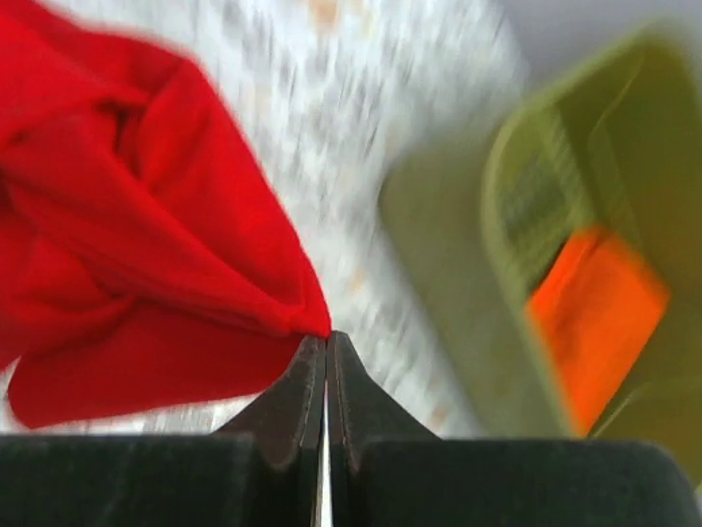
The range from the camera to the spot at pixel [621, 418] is 590 mm.
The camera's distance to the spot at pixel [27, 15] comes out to 220 mm.
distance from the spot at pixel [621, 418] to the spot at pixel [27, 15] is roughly 635 mm
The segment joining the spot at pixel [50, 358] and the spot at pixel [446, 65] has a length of 476 mm.
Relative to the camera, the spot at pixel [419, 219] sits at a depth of 423 mm.
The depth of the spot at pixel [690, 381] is 571 mm.
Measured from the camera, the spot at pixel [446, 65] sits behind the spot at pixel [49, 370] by 342 mm.
